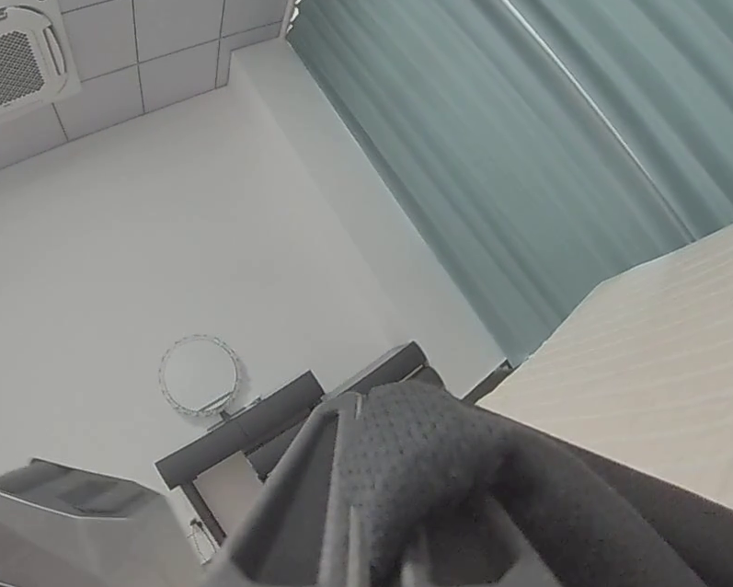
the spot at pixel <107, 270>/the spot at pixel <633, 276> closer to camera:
The spot at pixel <633, 276>
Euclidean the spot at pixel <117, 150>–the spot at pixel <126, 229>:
2.0 ft
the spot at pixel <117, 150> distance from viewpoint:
9.9 ft
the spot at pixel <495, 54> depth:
6.3 ft
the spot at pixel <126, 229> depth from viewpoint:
9.7 ft
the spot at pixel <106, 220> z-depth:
9.6 ft
